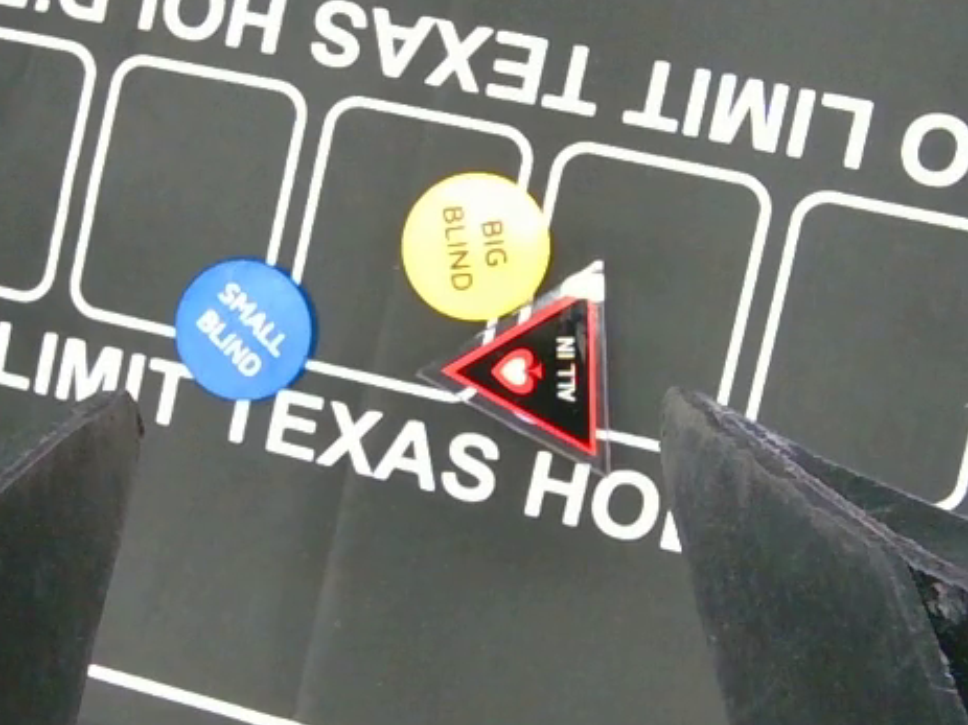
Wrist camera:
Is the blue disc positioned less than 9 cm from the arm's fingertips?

No.

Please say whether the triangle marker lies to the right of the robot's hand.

Yes.

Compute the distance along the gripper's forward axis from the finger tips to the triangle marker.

10.5 cm in the pointing direction.

